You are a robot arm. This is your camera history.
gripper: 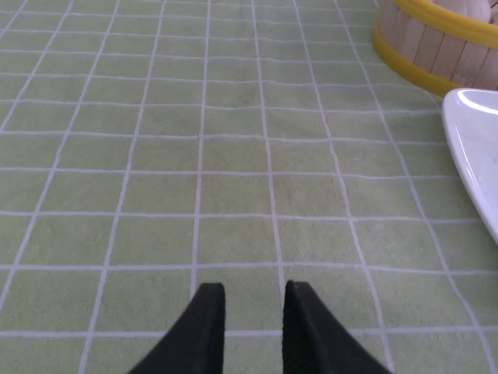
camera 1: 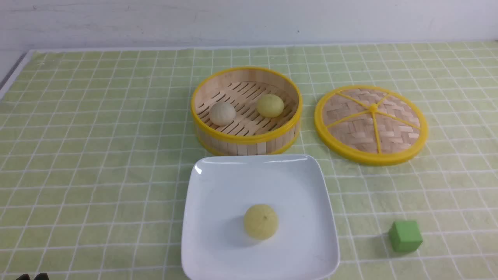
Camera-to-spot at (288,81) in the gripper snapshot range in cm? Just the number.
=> 42.8
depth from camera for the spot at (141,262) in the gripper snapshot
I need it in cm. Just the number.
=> 26.7
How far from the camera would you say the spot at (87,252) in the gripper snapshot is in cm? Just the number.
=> 26.9
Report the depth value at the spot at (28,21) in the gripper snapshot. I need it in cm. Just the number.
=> 48.9
